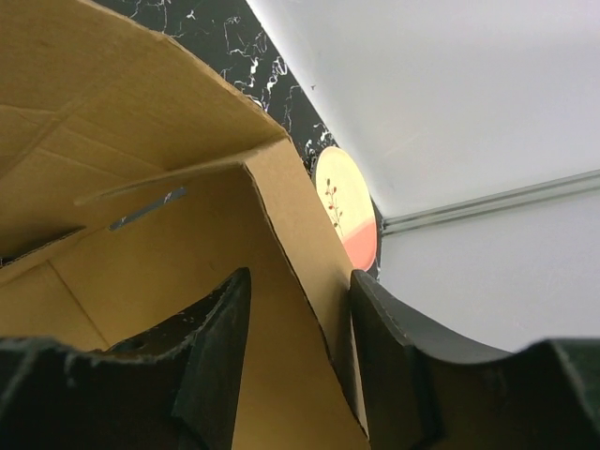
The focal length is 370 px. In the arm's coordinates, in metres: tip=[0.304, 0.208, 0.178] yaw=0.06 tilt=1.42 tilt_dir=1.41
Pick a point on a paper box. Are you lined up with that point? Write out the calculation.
Paper box: pixel (169, 253)
Going straight down, the gripper lands at: (299, 276)
Offset right in the picture ≈ -0.011 m
Offset up in the picture ≈ 0.025 m
Picture right, in the arm's axes = (cos(yaw), sin(yaw)) = (cos(0.06), sin(0.06)) = (0.998, 0.060)
Picture up, in the arm's axes = (-sin(yaw), cos(yaw)) = (-0.060, 0.998)
Move = offset right × picture right + offset up × picture up = -0.011 × (0.998, 0.060) + 0.025 × (-0.060, 0.998) = (-0.012, 0.024) m
New position = tip + move = (0.304, 0.208) + (-0.012, 0.024) = (0.292, 0.232) m
Length of the move = √((-0.012)² + 0.024²) = 0.027 m
Lined up (within 0.02 m)? 0.027 ≥ 0.02, so no
